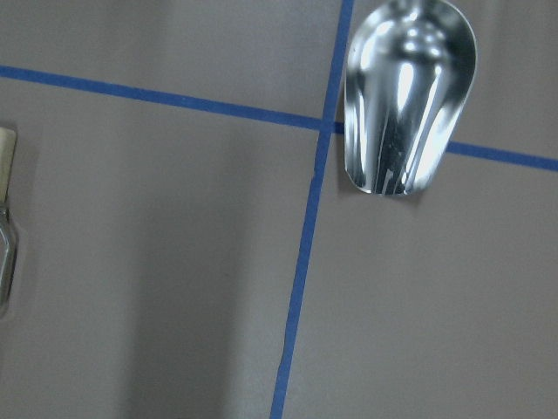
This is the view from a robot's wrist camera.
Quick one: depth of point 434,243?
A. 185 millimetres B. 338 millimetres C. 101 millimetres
B.
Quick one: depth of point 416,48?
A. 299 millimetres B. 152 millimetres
A.
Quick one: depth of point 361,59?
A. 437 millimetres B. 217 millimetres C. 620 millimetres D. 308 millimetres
D.
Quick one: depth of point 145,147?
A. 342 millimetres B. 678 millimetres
A.
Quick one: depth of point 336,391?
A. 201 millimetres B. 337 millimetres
B.
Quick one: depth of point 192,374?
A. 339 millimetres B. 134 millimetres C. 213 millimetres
A.
